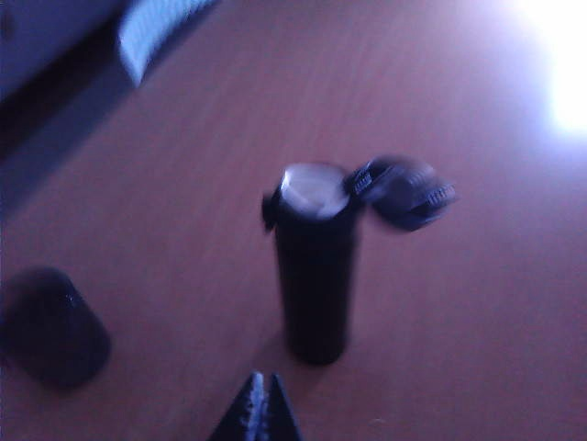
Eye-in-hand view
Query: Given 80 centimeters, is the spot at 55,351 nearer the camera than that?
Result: yes
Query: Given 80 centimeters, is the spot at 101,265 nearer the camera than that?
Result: yes
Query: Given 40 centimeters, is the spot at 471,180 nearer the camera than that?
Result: no
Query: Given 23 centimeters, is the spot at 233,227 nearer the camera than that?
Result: no
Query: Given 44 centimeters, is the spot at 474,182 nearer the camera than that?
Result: no
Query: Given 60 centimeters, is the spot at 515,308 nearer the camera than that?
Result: yes
